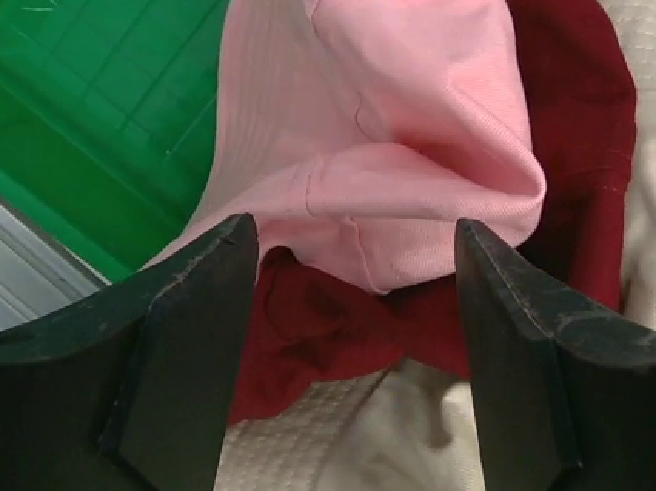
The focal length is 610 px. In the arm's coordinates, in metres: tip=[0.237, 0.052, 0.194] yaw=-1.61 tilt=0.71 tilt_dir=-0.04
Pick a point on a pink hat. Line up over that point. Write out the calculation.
Pink hat: at (374, 128)
Going straight down, the gripper lands at: (356, 211)
Offset right in the picture ≈ 0.005 m
Offset up in the picture ≈ 0.019 m
Picture right, in the arm's axes = (cos(yaw), sin(yaw)) = (cos(-1.61), sin(-1.61)) = (-0.039, -0.999)
Picture up, in the arm's axes = (-sin(yaw), cos(yaw)) = (0.999, -0.039)
Move = offset right × picture right + offset up × picture up = 0.005 × (-0.039, -0.999) + 0.019 × (0.999, -0.039) = (0.019, -0.006) m
New position = tip + move = (0.237, 0.052) + (0.019, -0.006) = (0.256, 0.046) m
Distance to move = √(0.019² + (-0.006)²) = 0.01992 m
Lined up to begin with (within 0.02 m)? 0.01992 < 0.02, so yes
